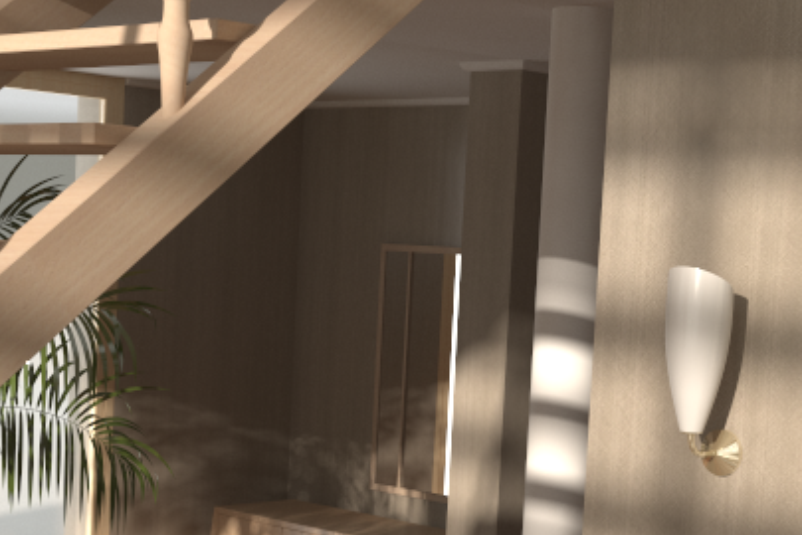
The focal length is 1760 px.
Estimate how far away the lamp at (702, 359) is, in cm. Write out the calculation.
Endpoints: (699, 267), (709, 471)
Actual size: about 34.1 cm
Size in the image = sqrt((709 - 699)^2 + (471 - 267)^2) = 204 px
Depth = focal length * actual size / size in the image = 1760 * 34.1 / 204 = 294.2 cm
